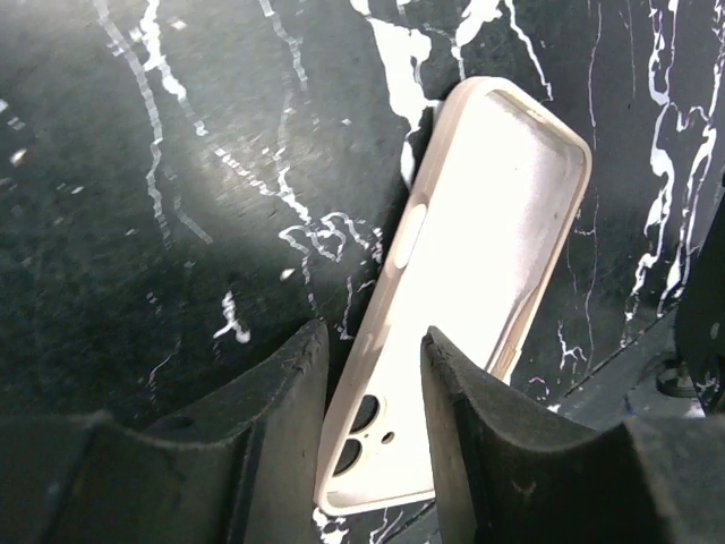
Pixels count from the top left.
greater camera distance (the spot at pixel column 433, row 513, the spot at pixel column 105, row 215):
spot at pixel column 433, row 513
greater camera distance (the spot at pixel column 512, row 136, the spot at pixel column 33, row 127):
spot at pixel column 512, row 136
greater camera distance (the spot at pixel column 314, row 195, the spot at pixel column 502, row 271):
spot at pixel column 502, row 271
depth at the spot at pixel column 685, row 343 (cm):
17.1
